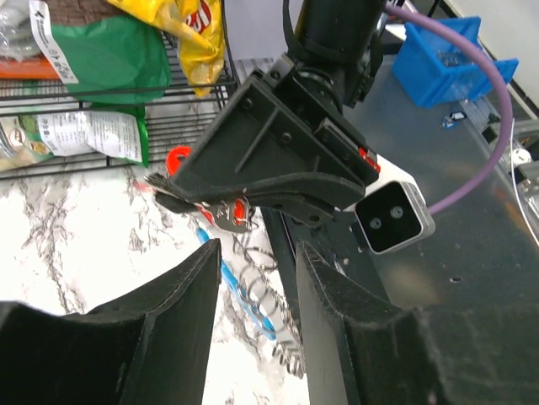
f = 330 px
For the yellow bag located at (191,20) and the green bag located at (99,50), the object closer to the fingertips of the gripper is the green bag.
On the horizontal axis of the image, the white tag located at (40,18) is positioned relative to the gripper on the left.
